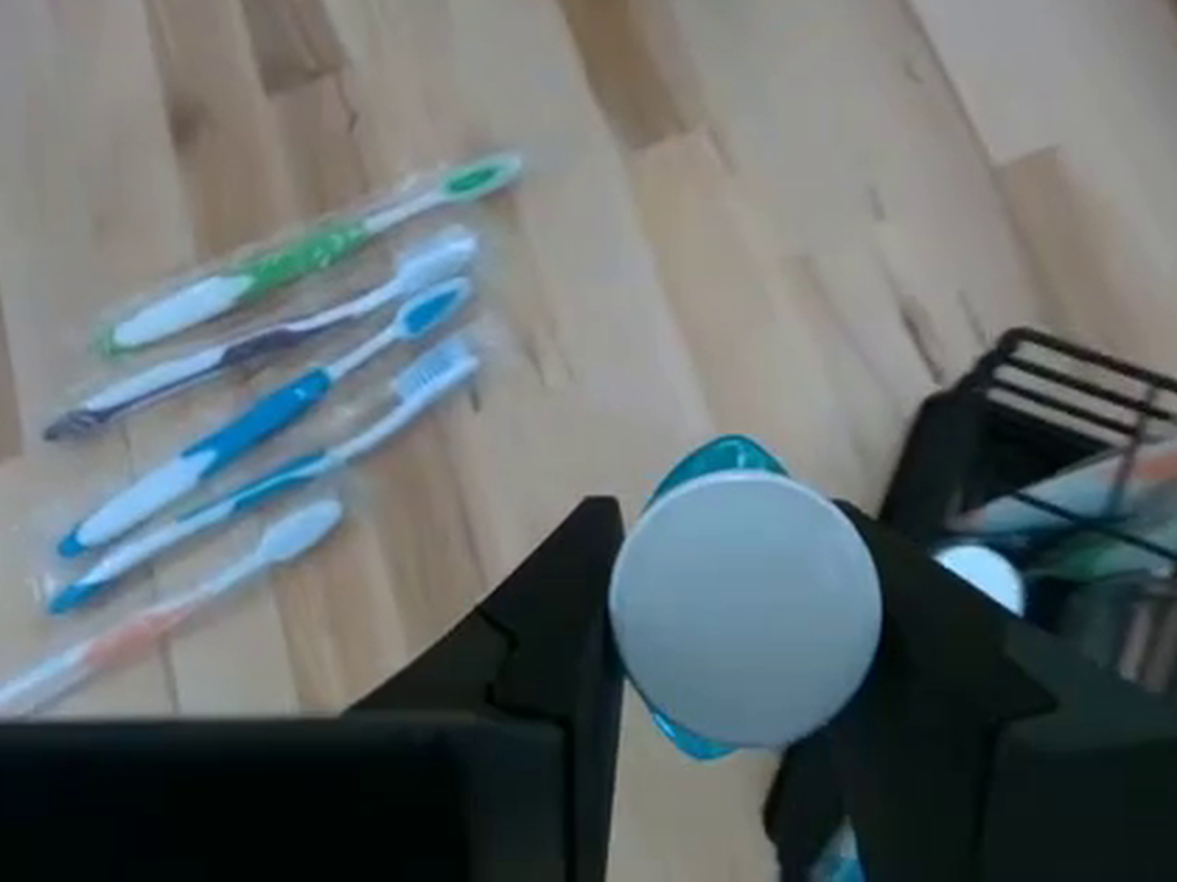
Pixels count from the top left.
How wide is the bottle from the gripper's point of view?
A: 0.012 m
B: 0.023 m
B

How far off is the bottle from whoever took this picture?
A: 0.134 m
B: 0.023 m
C: 0.042 m
D: 0.075 m
D

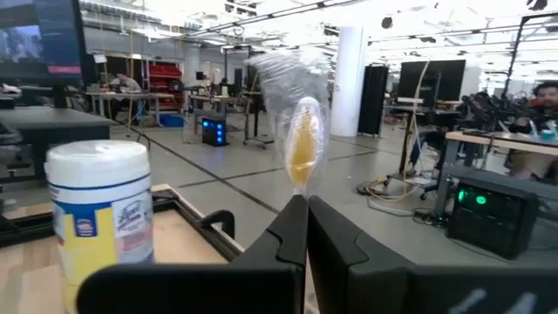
How wide is the wrapped toothbrush from the gripper's point of view, in metres?
0.023 m

How far off is the wrapped toothbrush from whoever took this picture?
A: 0.181 m
B: 0.109 m
B

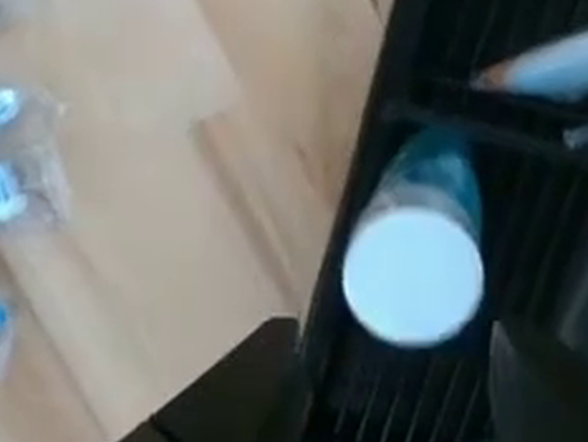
How wide is the white cap from the gripper's point of view?
A: 0.022 m
B: 0.046 m
A

How far off is the white cap from whoever took this picture?
A: 0.086 m
B: 0.131 m
B

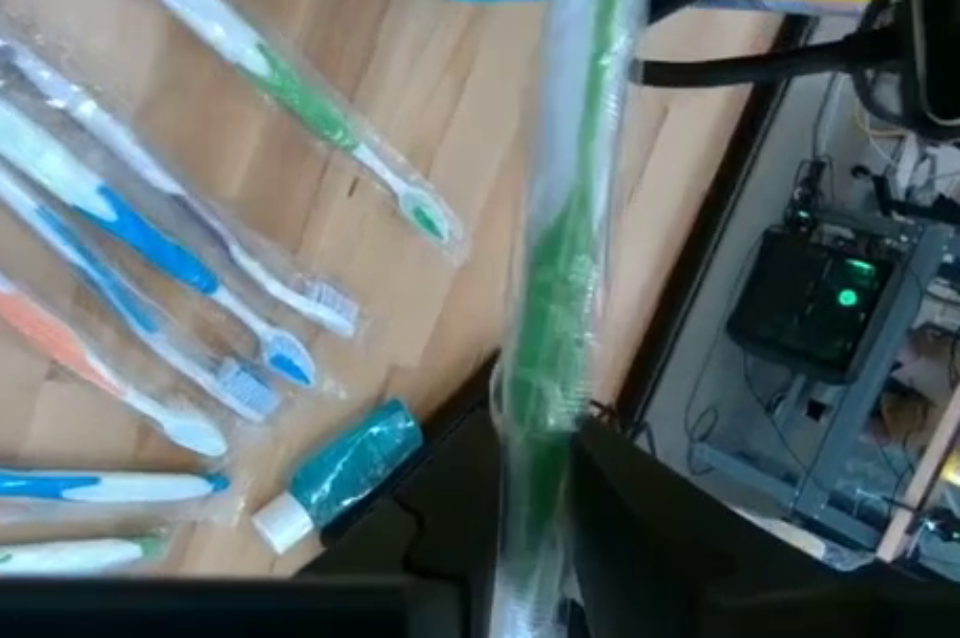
How wide is the teal tube from the gripper's point of view?
A: 0.090 m
B: 0.056 m
C: 0.034 m
D: 0.146 m
C

How far off is the teal tube from whoever took this picture?
A: 0.126 m
B: 0.078 m
C: 0.206 m
D: 0.334 m
D

